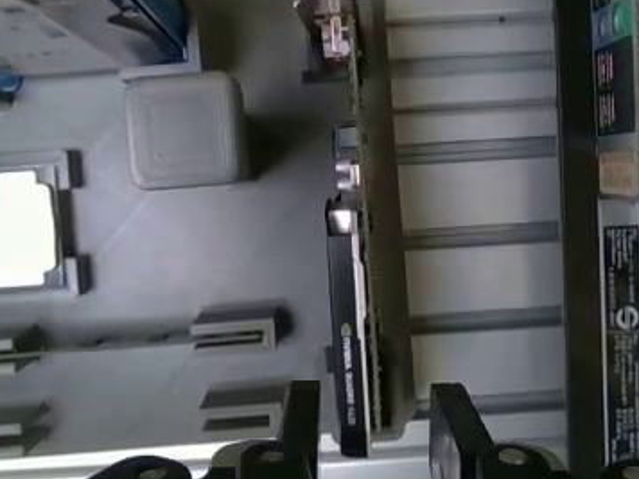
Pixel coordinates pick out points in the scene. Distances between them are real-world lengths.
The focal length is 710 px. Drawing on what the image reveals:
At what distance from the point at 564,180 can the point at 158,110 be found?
19.3 cm

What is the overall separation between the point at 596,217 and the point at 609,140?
36mm

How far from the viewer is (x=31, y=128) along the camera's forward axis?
1.024 ft

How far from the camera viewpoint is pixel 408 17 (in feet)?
1.034

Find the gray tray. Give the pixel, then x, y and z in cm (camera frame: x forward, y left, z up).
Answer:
(239, 235), at (31.8, 3.6, 0.2)

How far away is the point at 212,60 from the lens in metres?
0.311

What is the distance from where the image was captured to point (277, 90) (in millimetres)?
312

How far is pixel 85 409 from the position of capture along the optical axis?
32.7 centimetres

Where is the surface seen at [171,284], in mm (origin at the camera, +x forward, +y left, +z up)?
(320, 66, -20)

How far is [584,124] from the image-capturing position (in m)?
0.299

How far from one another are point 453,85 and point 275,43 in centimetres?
8.2

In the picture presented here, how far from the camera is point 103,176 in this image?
0.315m

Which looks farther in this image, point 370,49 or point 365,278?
point 370,49

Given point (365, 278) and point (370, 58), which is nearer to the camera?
point (365, 278)

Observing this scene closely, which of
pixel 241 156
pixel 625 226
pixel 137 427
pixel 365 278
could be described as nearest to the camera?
pixel 241 156

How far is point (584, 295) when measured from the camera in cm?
31.0

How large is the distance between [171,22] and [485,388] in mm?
211

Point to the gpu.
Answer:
(367, 200)

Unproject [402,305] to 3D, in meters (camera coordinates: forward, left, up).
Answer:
(0.322, -0.038, -0.029)
